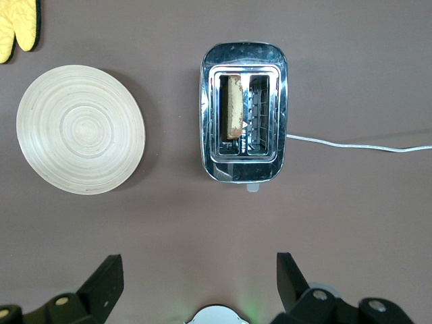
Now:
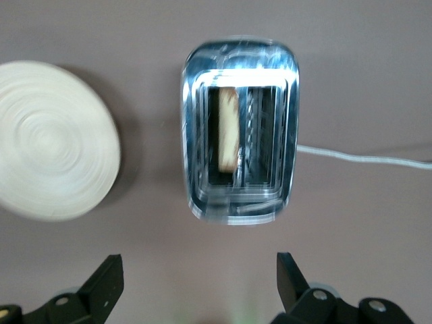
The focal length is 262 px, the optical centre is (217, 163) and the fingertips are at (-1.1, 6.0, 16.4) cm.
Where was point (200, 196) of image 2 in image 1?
[213, 157]
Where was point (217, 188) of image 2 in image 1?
[225, 153]
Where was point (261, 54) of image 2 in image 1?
[259, 51]
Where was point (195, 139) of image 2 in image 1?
[210, 113]
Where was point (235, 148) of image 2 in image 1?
[240, 119]
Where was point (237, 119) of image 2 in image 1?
[241, 97]
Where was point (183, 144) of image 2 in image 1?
[200, 118]
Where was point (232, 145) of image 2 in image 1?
[238, 116]
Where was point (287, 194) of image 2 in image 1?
[280, 160]
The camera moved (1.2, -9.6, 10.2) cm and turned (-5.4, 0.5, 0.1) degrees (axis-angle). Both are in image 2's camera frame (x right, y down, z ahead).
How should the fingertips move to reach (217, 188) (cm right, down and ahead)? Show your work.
Same point in image 1: (225, 153)
Lens distortion: small
Corrected for the turn = (225, 153) rotated by (5.4, -0.5, -0.1) degrees = (223, 128)
Disparity in y = 128 − 188 = -60 px
Pixels from centre = 128 − 163 = -35 px
Depth = (focal length × move down − pixels from centre × move ahead) ÷ disparity = (262 × (-9.6) − (-35) × 10.2) ÷ (-60) = (-2515.2 − (-357)) ÷ (-60) = -2158.2 ÷ (-60) = 36.0 cm
Right of the camera = (x − centre x) × depth ÷ focal length = (217 − 217) × 36.0 ÷ 262 = 0.0 cm
Down from the camera = (y − centre y) × depth ÷ focal length = (188 − 163) × 36.0 ÷ 262 = 3.4 cm
From the fingertips = (right, down, depth) − fingertips = (0.0, 3.4, 36.0) − (-1.1, 6.0, 16.4) = (1.1, -2.6, 19.6) cm
Would the fingertips close on that exact spot? no
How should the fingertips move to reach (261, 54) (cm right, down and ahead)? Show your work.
Same point in image 1: (259, 51)
Lens distortion: small
Corrected for the turn = (259, 51) rotated by (5.4, -0.5, -0.1) degrees = (258, 21)
Disparity in y = 21 − 54 = -33 px
Pixels from centre = 21 − 163 = -142 px
Depth = (focal length × move down − pixels from centre × move ahead) ÷ disparity = (262 × (-9.6) − (-142) × 10.2) ÷ (-33) = (-2515.2 − (-1448.4)) ÷ (-33) = -1066.8 ÷ (-33) = 32.3 cm
Right of the camera = (x − centre x) × depth ÷ focal length = (261 − 217) × 32.3 ÷ 262 = 5.4 cm
Down from the camera = (y − centre y) × depth ÷ focal length = (54 − 163) × 32.3 ÷ 262 = -13.4 cm
From the fingertips = (right, down, depth) − fingertips = (5.4, -13.4, 32.3) − (-1.1, 6.0, 16.4) = (6.5, -19.4, 15.9) cm
Would the fingertips close on that exact spot? no
